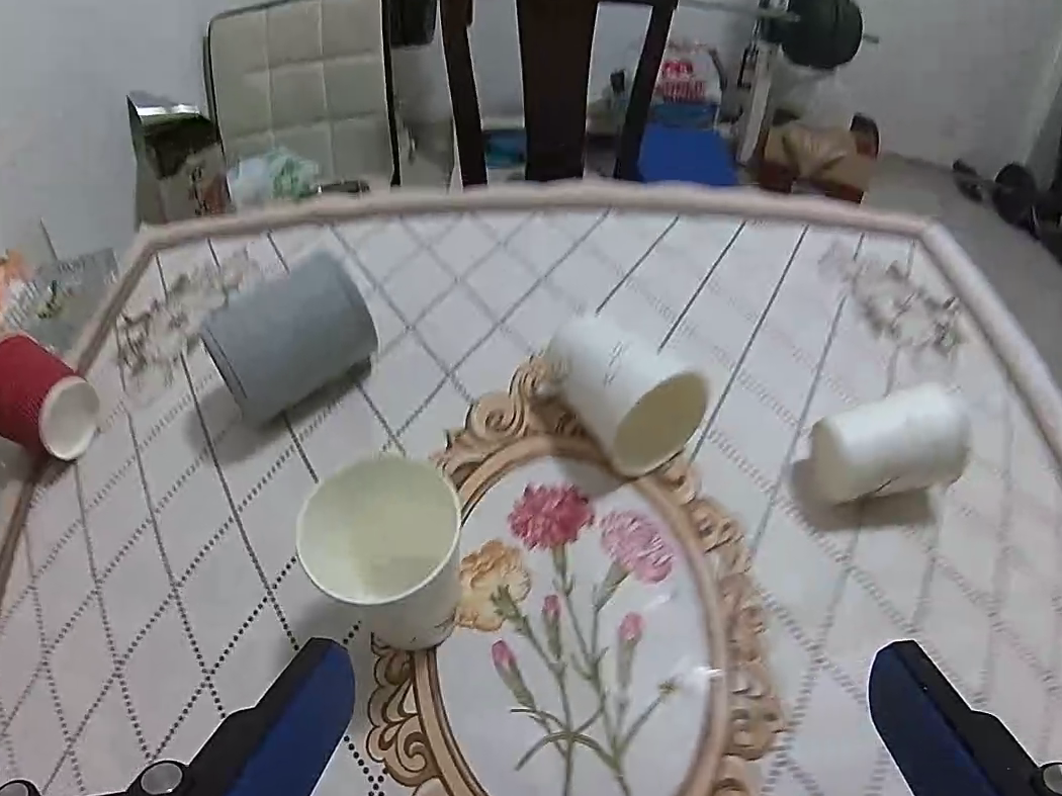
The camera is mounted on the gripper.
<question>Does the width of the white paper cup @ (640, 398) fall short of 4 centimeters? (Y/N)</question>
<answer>N</answer>
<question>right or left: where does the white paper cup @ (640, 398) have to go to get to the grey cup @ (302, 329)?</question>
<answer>left</answer>
